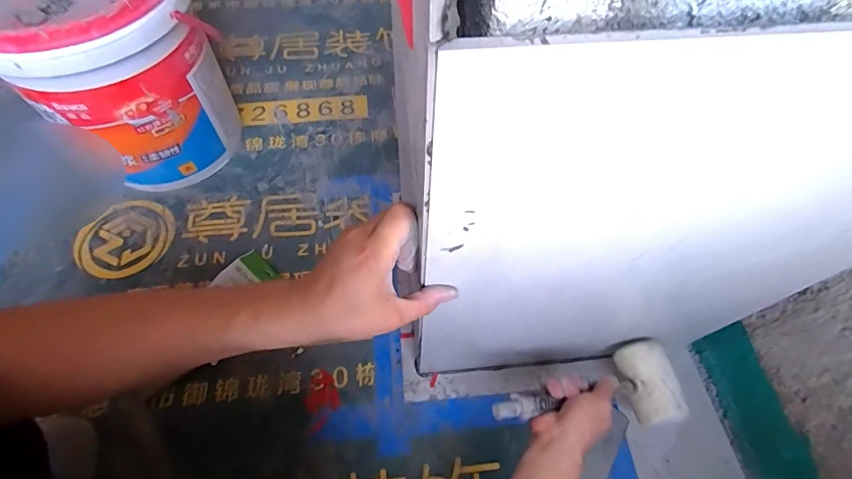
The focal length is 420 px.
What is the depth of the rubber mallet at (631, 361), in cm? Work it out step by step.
Edges: (496, 419), (671, 362)
True span: about 22.9 cm
Span in the image = sqrt((671 - 496)^2 + (419 - 362)^2) = 184 px
Depth = focal length * true span / span in the image = 420 * 22.9 / 184 = 52.3 cm
